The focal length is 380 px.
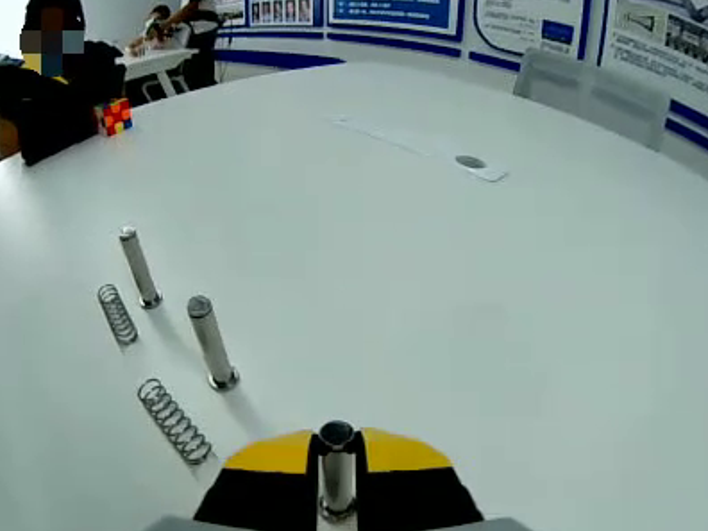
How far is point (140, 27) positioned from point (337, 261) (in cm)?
489.3

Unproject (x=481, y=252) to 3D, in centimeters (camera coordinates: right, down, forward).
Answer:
(10.3, -1.0, 29.3)

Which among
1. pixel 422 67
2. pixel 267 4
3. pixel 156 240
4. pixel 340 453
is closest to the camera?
pixel 340 453

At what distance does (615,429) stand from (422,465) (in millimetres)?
163

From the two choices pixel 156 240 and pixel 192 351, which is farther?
pixel 156 240

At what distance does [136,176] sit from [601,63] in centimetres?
206.0

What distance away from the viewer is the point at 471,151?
0.479 m

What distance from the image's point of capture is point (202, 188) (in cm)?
36.4

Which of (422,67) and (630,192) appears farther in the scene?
(422,67)

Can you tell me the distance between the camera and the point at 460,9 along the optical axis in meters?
1.805

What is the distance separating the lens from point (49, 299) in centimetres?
22.4

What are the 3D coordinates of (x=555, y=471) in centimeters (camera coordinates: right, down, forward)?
(10.1, 10.3, 14.9)

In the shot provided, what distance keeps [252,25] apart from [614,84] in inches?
138.35

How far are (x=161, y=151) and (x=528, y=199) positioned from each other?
0.471m

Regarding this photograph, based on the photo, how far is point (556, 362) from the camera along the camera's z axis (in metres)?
0.205

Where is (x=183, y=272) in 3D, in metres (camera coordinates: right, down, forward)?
(-0.126, 0.006, 0.259)

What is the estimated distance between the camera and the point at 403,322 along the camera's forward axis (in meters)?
0.231

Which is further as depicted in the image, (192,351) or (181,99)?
(181,99)

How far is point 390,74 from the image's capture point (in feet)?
3.125

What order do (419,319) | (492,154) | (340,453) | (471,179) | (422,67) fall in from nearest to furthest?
1. (340,453)
2. (419,319)
3. (471,179)
4. (492,154)
5. (422,67)

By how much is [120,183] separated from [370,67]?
90.0 centimetres

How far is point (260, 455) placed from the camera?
84 millimetres

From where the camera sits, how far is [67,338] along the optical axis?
0.198m
